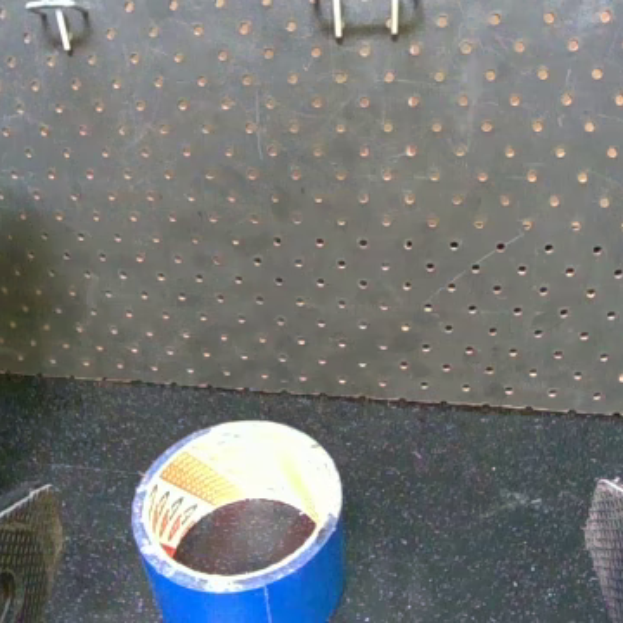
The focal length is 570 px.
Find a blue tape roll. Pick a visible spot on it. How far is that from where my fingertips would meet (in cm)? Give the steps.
Where the fingertips would meet: pixel (327, 491), depth ≈ 9.9 cm
Blue tape roll: pixel (284, 594), depth ≈ 20.6 cm
Forward = object depth - fingertip depth = 20.6 - 9.9 = 10.7 cm
Right of the fingertips ≈ -1.5 cm
Down from the fingertips ≈ 7.0 cm
Straight-line distance = √(forward² + right² + down²) = √(10.7² + (-1.5)² + 7.0²) = 12.9 cm
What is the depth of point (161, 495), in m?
0.247
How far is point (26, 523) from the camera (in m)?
0.085
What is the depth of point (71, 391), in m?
0.386
